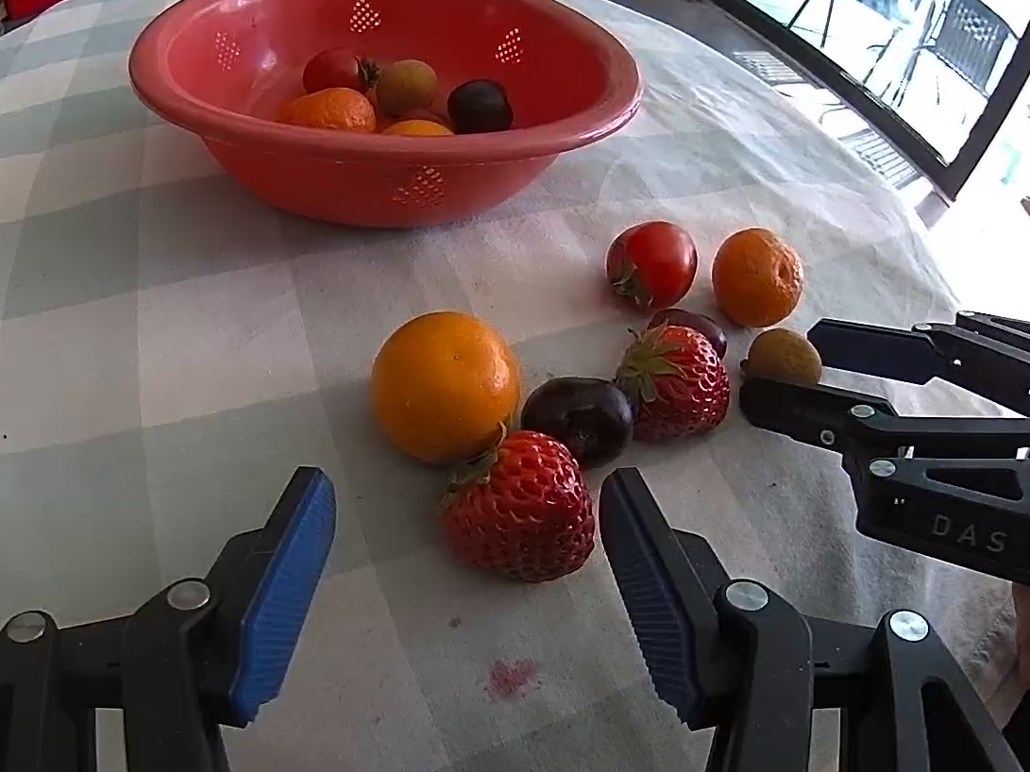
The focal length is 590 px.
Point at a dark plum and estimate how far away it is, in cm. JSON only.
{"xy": [578, 418], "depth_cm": 15.3}
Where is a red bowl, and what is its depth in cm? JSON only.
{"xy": [331, 182], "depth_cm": 17.7}
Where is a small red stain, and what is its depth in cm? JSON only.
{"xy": [511, 676], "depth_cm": 12.9}
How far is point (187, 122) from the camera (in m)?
0.151
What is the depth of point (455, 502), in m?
0.136
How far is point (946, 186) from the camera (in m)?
1.554
